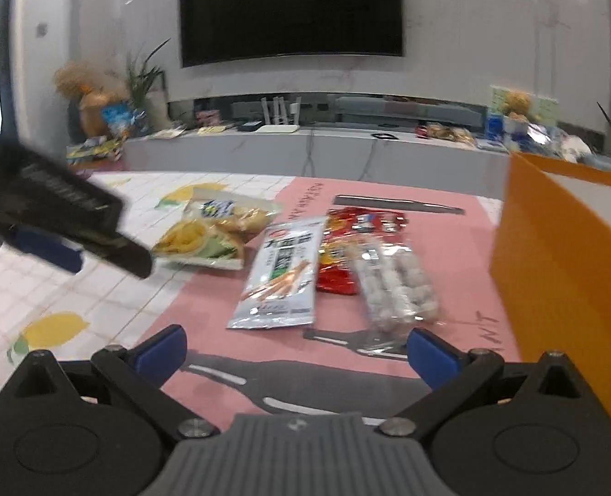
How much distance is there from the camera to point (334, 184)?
1.681ft

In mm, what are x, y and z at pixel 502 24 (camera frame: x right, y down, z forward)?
(945, -1058, 1174)

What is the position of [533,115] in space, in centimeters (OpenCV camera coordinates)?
(111.0, -64.2, 130.8)

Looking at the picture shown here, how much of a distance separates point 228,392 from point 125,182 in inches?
20.71

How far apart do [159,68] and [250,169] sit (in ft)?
3.104

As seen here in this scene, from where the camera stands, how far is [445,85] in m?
1.421

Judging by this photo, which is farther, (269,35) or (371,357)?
(269,35)

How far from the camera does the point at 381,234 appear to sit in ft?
0.946

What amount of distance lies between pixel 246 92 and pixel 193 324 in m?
1.756

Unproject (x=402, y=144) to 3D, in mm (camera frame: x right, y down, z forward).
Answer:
(412, -442, 1378)

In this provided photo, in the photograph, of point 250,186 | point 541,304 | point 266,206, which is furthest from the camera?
point 250,186

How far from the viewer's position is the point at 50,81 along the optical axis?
1.773 m

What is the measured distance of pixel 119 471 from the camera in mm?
39

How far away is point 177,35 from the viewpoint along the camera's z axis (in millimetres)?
1620

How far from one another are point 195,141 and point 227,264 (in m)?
1.567

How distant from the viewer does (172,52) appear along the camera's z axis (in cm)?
168.3

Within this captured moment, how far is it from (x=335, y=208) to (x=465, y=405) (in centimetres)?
36.6

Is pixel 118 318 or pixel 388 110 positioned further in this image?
pixel 388 110

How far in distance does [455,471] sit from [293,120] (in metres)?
1.755

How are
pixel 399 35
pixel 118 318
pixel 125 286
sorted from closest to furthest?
pixel 118 318, pixel 125 286, pixel 399 35

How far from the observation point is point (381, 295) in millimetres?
228

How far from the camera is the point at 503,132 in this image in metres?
1.384

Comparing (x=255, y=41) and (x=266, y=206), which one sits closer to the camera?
(x=266, y=206)
